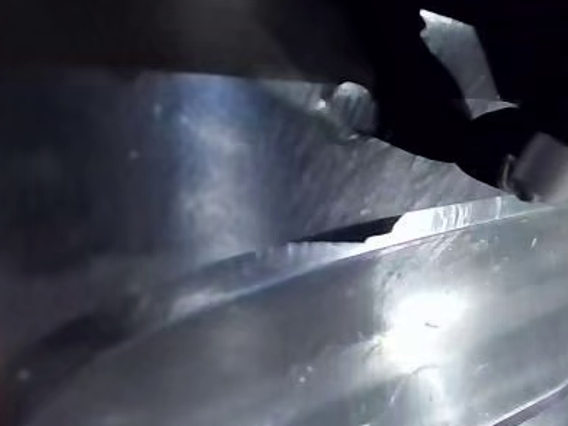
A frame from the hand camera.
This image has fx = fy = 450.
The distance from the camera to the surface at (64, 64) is 8 cm.
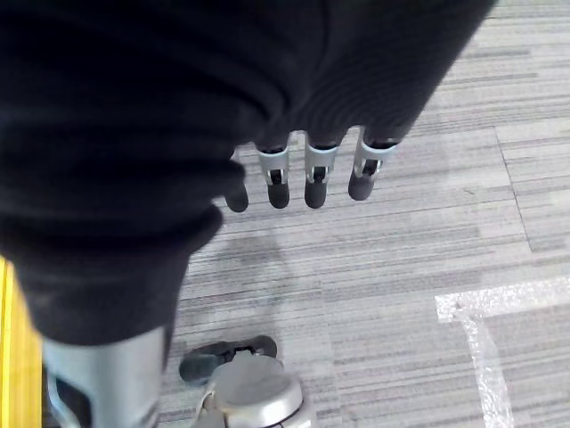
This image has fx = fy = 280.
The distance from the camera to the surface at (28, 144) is 8 cm.
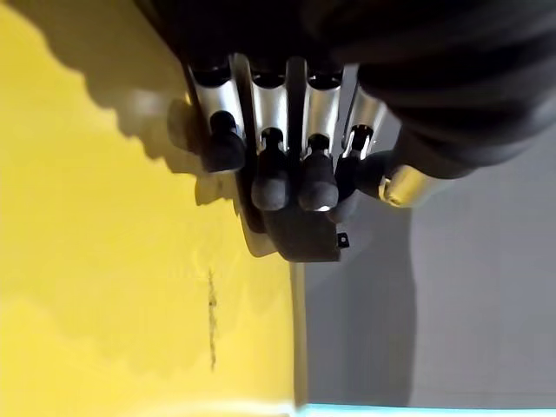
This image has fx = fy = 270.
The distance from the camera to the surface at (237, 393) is 13 cm.
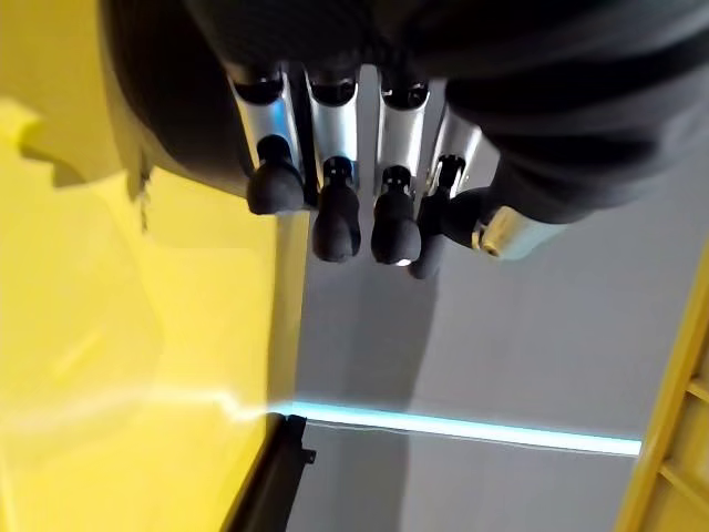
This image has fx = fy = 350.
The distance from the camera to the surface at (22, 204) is 10 cm.
